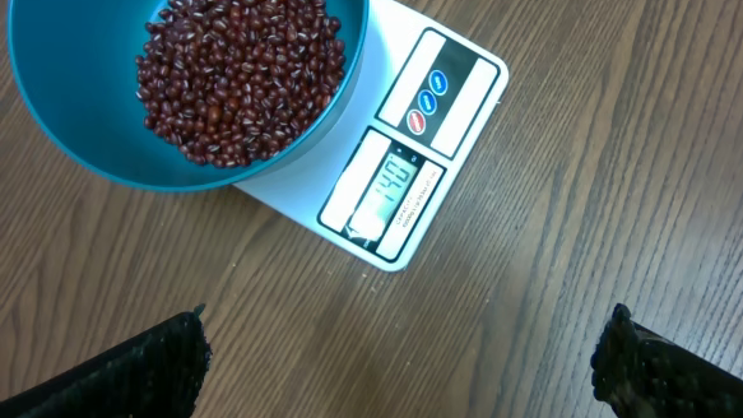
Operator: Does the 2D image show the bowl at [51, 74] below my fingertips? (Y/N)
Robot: N.
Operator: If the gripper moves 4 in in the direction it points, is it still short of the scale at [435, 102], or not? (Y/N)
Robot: Y
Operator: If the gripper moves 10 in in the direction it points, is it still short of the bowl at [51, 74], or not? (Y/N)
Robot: N
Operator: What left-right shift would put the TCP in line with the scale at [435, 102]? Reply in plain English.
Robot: The left/right displacement of the scale at [435, 102] relative to the tool tip is 1.6 cm right.
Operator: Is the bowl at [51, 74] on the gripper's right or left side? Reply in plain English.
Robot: The lateral correction needed for the bowl at [51, 74] is to the left.
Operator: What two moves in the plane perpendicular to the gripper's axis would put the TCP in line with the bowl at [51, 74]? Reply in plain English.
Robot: The sideways and vertical offset from the gripper's axis to the bowl at [51, 74] is 17.1 cm left and 3.6 cm up.
